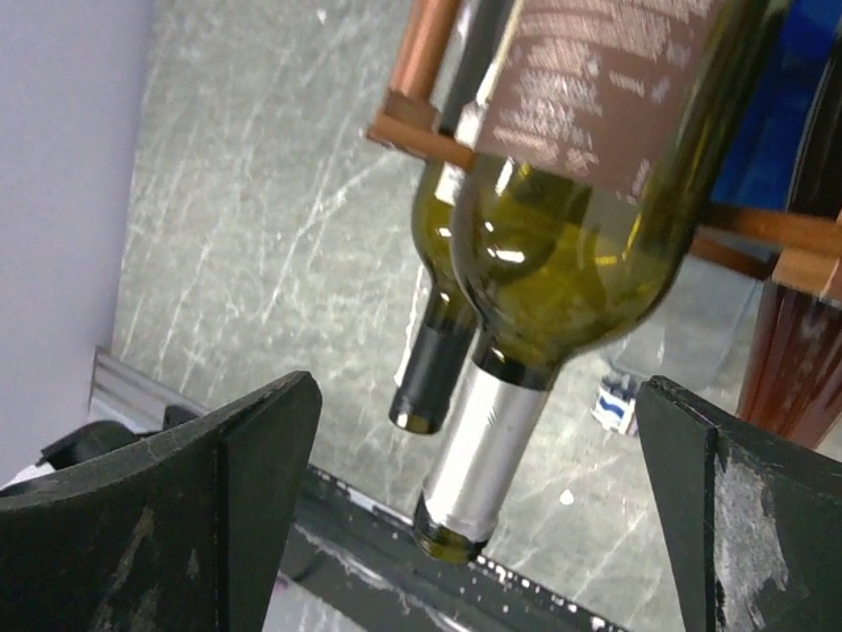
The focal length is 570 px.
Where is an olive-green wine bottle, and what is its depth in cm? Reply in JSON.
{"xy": [626, 75], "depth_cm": 13.9}
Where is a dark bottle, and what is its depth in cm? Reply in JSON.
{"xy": [824, 348], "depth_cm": 20.6}
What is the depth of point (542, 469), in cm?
42.7
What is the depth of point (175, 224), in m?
0.683
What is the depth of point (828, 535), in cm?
6.3
